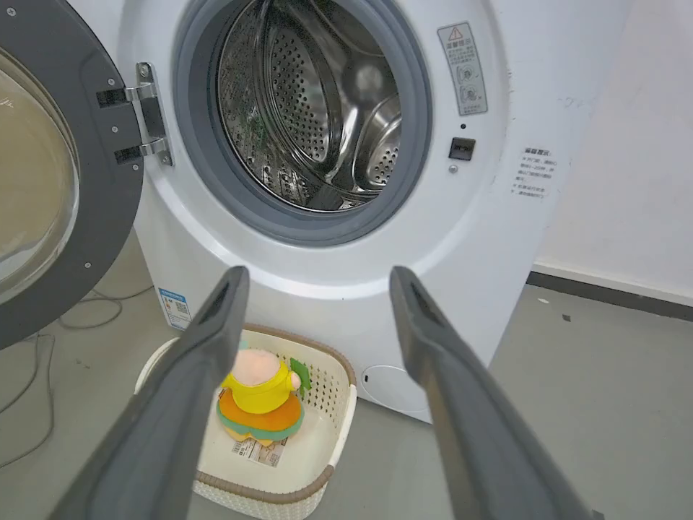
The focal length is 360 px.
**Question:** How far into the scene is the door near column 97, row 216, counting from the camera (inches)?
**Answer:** 17.4

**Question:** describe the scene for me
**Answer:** A white front-loading washing machine stands on a grey floor with its round door swung open to the left and the metal drum visible. In front of it is a cream basket holding a colorful soft-looking toy, and the two grey gripper fingers reach in from the bottom. Some cables lie on the floor at the left, and a pale wall is on the right.

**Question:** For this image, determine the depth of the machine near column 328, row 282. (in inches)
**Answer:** 20.8

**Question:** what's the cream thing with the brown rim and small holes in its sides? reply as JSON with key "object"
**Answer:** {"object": "basket"}

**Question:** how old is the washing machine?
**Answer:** Can't tell its age from a photo.

